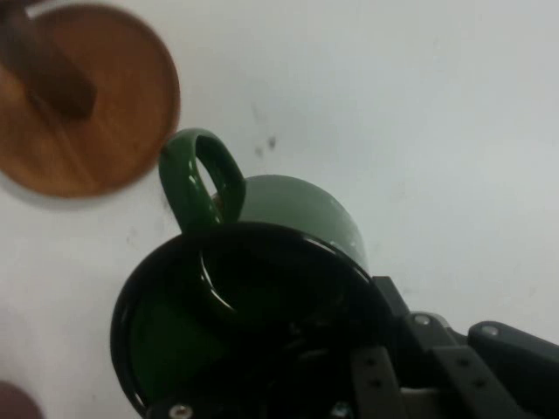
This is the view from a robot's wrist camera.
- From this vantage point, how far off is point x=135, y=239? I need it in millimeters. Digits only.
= 390
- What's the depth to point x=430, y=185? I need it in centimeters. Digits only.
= 39.0
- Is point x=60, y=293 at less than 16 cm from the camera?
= no
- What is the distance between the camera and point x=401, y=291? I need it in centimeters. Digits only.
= 37.7
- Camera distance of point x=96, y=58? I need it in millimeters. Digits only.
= 401
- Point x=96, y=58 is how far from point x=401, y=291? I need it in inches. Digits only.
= 11.2
